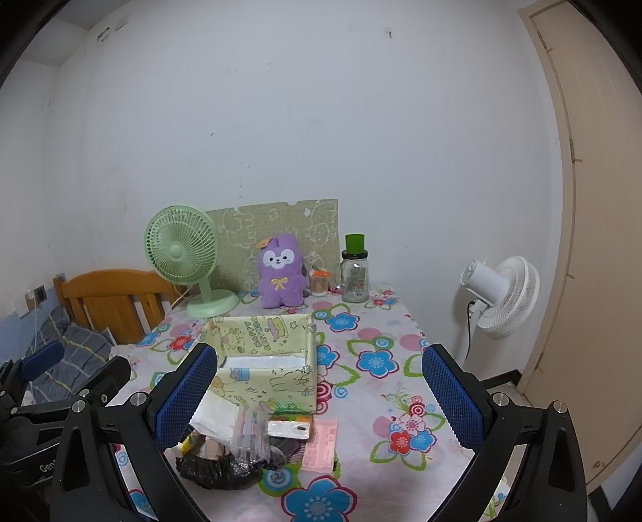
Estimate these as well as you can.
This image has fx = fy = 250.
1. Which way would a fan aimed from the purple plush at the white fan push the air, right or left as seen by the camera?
right
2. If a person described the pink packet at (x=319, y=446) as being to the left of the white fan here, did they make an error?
no
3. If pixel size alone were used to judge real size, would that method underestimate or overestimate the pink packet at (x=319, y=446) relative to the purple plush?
overestimate
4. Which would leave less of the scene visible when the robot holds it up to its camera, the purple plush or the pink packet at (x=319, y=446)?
the purple plush
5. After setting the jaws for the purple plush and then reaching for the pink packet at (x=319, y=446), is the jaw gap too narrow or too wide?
too wide
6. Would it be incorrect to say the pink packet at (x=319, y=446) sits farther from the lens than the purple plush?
yes
